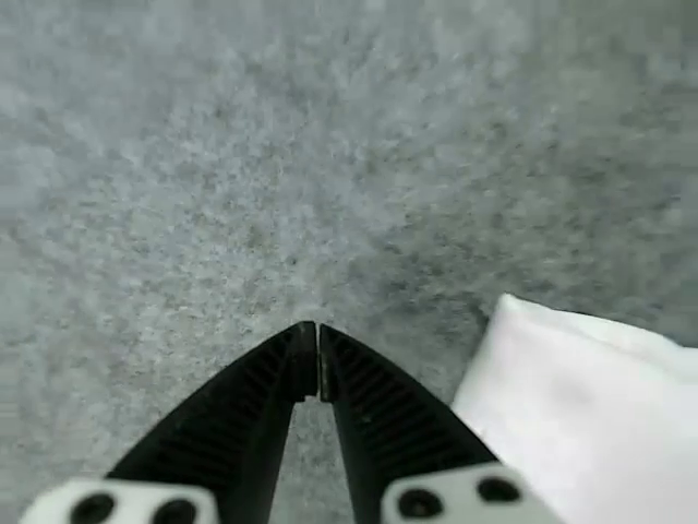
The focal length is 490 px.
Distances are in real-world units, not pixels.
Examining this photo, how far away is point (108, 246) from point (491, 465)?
0.113 metres

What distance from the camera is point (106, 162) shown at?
5.25 inches

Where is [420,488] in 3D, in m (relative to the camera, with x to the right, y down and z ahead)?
(0.013, 0.035, 0.074)

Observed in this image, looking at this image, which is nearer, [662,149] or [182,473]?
[182,473]

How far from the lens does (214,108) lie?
0.130m

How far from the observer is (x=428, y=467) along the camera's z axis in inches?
3.20

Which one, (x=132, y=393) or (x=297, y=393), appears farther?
(x=132, y=393)

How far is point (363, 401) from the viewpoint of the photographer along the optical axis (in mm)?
99

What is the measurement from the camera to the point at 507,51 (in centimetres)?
12.8

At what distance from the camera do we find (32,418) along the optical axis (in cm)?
15.6

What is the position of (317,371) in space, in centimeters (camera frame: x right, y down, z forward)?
(-0.4, 2.8, 12.1)

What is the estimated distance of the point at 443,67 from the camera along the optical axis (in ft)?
0.422

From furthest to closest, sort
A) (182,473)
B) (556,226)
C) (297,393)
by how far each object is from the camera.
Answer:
(556,226), (297,393), (182,473)

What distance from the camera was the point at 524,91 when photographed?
13.1 centimetres

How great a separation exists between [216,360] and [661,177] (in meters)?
0.137

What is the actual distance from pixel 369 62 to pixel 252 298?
2.85 inches

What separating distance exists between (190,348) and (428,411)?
3.21 inches

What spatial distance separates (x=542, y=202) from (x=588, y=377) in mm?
56

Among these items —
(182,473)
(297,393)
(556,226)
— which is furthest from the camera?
(556,226)

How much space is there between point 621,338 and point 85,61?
0.166 meters

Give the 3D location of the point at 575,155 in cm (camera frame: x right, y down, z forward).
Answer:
(6.5, -2.8, 13.6)

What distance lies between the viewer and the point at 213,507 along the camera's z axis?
7.1cm
